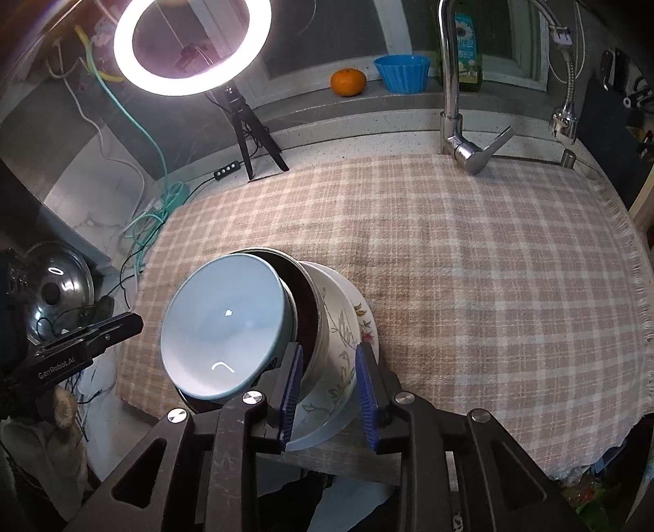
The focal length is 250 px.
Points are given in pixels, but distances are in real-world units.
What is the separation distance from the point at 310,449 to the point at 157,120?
2.431 ft

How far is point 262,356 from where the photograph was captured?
14.2 cm

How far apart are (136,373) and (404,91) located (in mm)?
711

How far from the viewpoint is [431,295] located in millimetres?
252

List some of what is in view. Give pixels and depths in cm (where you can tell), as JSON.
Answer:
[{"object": "blue bowl", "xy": [223, 323], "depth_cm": 17.4}, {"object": "ring light", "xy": [192, 45]}]

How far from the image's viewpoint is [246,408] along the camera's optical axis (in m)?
0.07

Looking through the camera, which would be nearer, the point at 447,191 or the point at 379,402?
the point at 379,402

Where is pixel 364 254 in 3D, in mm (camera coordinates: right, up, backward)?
(42, 35, -292)

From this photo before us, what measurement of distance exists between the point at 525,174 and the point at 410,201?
0.704ft

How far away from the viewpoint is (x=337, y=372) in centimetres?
20.9

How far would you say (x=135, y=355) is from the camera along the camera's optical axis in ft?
1.10

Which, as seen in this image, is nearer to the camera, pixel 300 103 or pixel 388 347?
pixel 388 347

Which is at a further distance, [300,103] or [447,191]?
[300,103]

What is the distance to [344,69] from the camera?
0.37 metres

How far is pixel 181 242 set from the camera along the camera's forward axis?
1.381ft

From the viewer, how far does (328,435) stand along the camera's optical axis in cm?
19.2

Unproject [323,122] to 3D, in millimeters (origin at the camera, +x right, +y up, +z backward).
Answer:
(-9, 337, -451)

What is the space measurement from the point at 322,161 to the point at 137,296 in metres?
0.46
